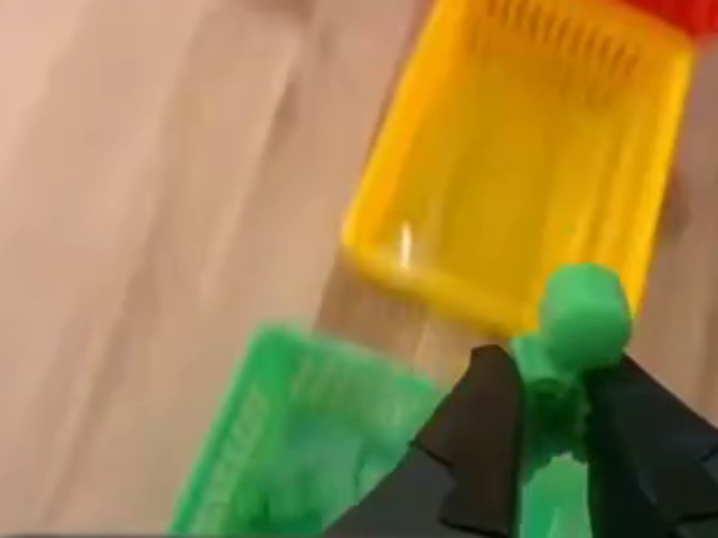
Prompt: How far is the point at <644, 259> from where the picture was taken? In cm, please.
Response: 28.1

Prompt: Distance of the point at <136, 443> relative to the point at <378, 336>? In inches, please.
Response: 3.9

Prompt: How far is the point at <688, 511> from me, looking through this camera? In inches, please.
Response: 2.4

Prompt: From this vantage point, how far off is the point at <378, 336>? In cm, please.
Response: 32.0

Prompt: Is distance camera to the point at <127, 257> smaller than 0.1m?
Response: Nope

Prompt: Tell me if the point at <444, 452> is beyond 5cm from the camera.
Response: Yep

